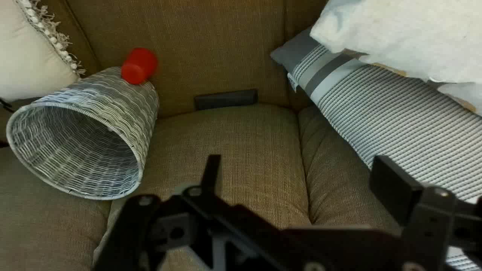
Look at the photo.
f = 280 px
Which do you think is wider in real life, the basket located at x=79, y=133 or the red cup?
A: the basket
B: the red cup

A: the basket

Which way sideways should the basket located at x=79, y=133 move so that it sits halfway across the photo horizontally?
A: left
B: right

B: right

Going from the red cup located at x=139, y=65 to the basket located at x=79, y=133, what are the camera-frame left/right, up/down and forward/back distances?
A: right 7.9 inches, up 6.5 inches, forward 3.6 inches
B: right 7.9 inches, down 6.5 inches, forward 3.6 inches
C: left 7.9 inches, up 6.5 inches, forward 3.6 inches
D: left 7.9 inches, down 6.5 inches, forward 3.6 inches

D: left 7.9 inches, down 6.5 inches, forward 3.6 inches

